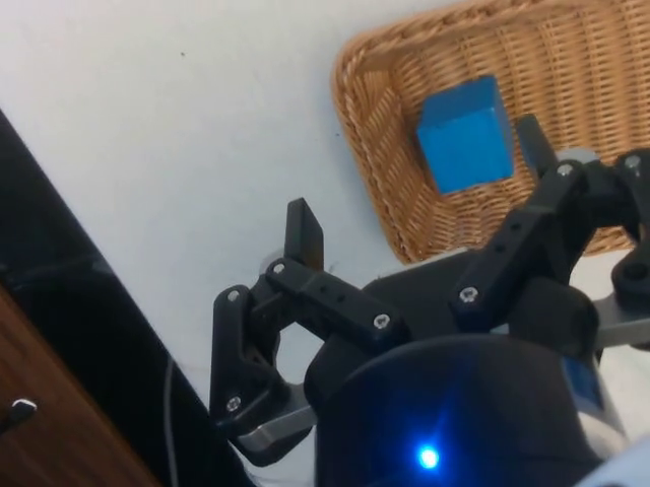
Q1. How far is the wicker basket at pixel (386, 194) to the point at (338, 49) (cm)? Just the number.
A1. 10.7

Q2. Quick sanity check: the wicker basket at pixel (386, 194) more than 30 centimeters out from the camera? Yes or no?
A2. Yes

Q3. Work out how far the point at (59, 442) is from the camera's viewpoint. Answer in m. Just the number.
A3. 0.928

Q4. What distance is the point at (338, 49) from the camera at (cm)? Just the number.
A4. 43.4

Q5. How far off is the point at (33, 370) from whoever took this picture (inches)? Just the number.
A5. 32.2

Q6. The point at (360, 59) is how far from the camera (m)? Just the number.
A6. 0.372

